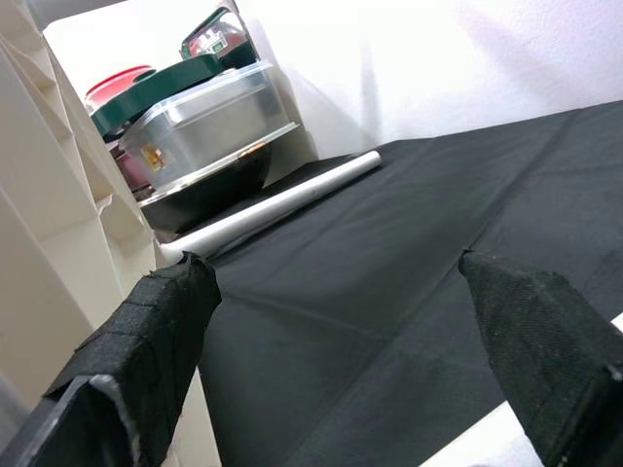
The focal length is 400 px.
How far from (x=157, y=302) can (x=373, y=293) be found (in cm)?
24.2

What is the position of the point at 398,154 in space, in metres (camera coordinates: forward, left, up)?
(0.659, -0.138, 0.131)

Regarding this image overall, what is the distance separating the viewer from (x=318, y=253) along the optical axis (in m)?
0.417

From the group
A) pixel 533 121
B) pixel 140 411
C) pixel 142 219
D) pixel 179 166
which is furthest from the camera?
pixel 179 166

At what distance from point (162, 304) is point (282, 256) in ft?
1.243

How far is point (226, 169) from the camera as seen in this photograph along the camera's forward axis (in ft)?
2.437

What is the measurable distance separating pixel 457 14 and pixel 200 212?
0.565m

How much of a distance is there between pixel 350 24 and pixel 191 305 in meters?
0.722

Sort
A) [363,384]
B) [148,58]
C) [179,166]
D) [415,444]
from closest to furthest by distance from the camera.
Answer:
[415,444] < [363,384] < [179,166] < [148,58]

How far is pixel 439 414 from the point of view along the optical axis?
0.177 m

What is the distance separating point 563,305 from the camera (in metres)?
0.068

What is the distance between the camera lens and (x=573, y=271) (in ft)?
0.763

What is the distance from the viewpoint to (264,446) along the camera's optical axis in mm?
205

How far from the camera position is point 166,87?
0.724 meters

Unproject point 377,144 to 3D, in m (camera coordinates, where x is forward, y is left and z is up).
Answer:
(0.778, -0.122, 0.173)

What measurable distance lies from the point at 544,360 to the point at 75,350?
79mm

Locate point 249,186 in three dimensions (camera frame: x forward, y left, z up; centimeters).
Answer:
(79.7, 13.0, 9.4)

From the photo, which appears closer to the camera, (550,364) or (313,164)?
(550,364)

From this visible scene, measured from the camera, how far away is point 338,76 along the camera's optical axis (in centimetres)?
77.4

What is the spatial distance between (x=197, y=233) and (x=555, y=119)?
48.3cm

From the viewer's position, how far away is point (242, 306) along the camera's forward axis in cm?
37.5

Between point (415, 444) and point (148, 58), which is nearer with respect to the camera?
point (415, 444)

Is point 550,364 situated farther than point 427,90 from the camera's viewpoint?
No
